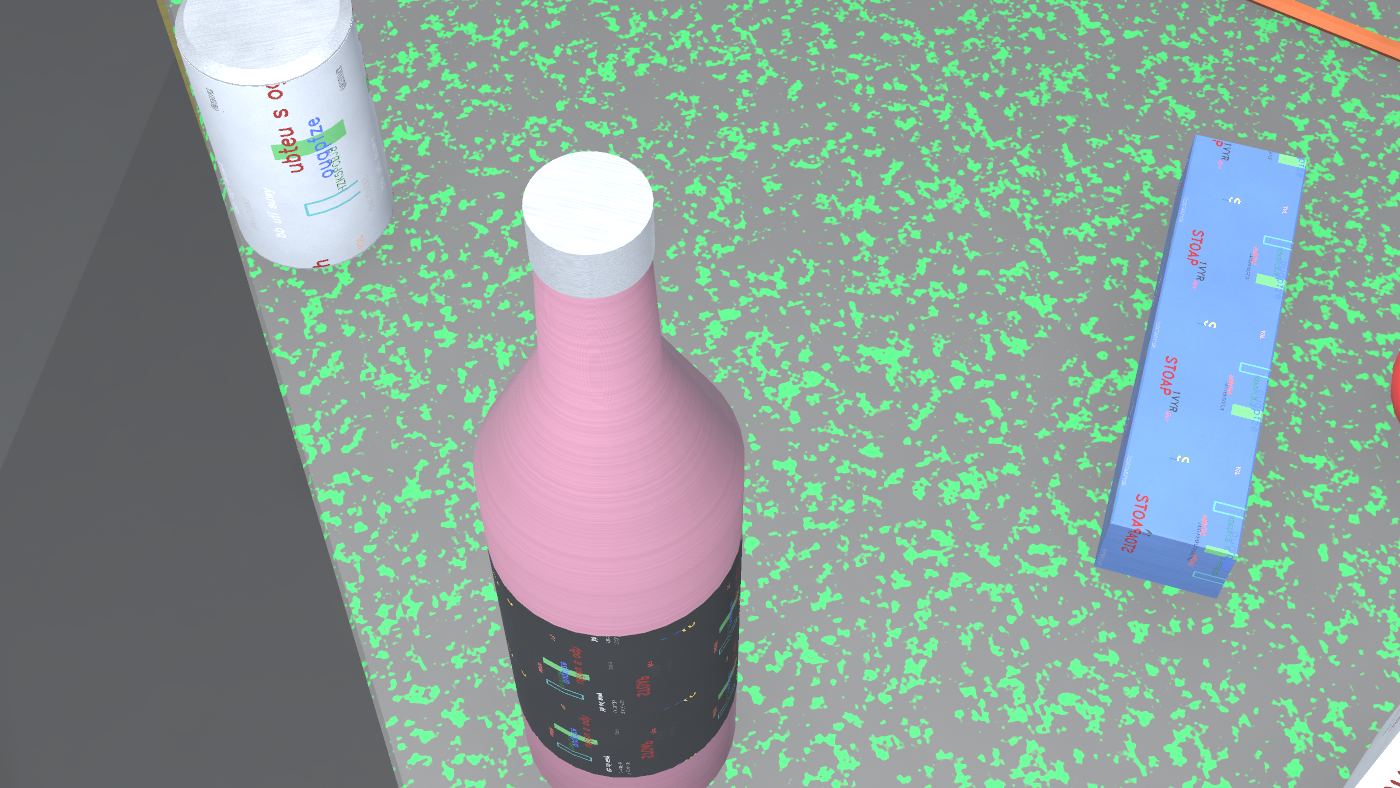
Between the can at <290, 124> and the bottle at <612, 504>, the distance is eleven inches.
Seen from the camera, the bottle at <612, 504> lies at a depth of twenty inches.
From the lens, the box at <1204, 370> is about twenty-nine inches away.
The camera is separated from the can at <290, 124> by twenty-eight inches.
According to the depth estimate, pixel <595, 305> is eighteen inches from the camera.
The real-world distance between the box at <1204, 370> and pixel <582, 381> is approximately thirteen inches.
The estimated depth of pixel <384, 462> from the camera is twenty-nine inches.
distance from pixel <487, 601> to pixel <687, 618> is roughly seven inches
